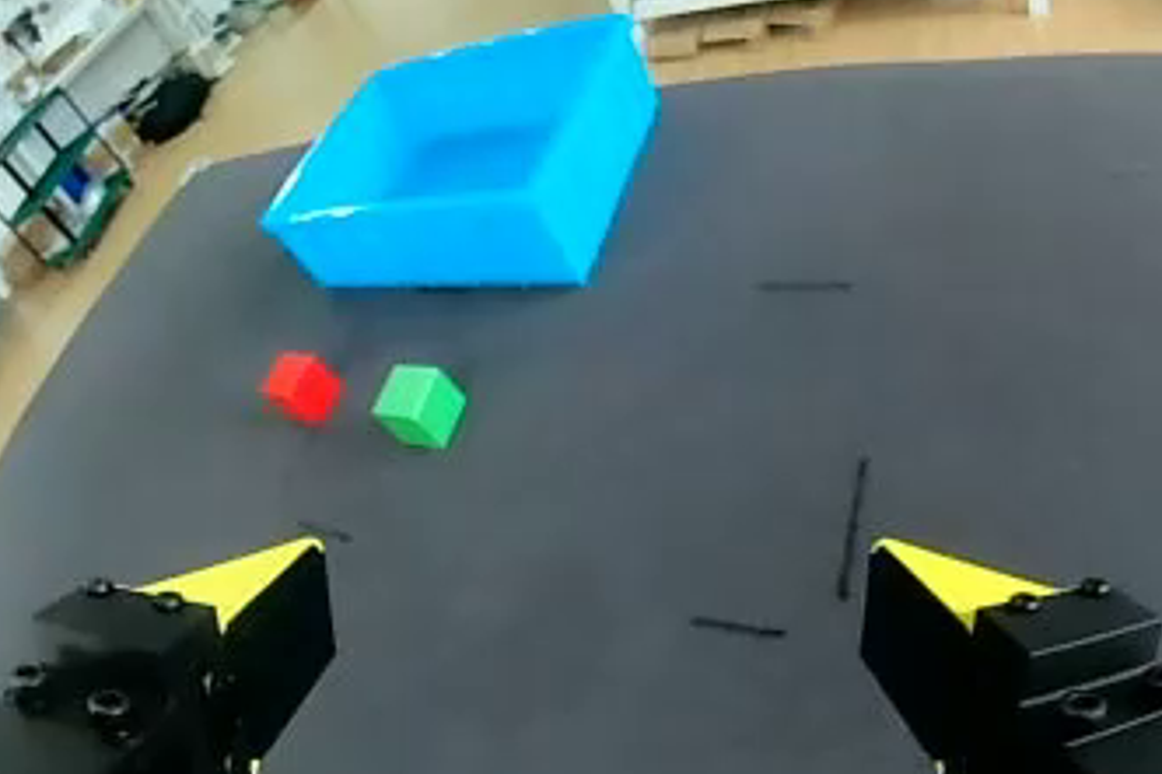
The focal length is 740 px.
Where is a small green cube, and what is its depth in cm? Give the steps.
Location: (418, 408)
Edge pixels: (383, 386), (458, 424)
Span in pixels = sqrt((458 - 383)**2 + (424 - 386)**2) = 84 px
True span ~ 4.3 cm
Distance from the camera = focal length * true span / span in pixels = 740 * 4.3 / 84 = 37.9 cm
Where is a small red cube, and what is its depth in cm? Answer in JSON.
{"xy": [299, 390], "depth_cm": 40.1}
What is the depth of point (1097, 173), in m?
0.318
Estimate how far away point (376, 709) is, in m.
0.277
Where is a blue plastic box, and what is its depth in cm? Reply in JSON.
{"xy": [470, 166], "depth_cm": 52.8}
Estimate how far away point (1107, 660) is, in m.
0.068
